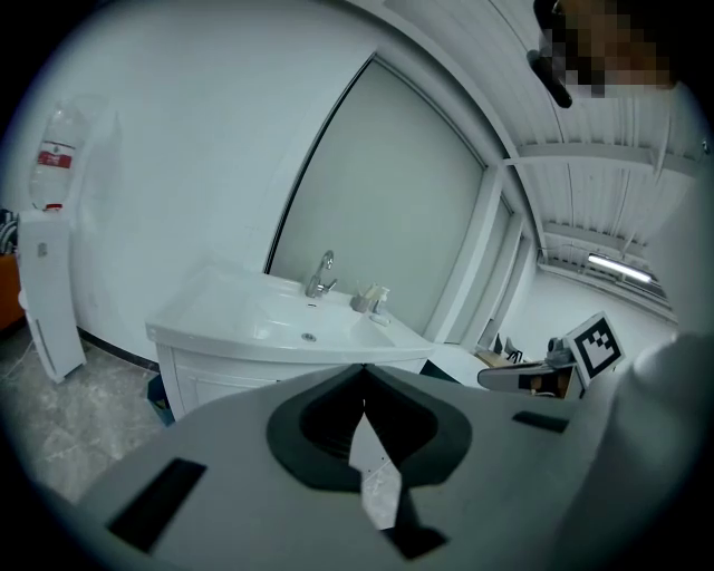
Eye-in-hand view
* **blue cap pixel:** No blue cap in this image
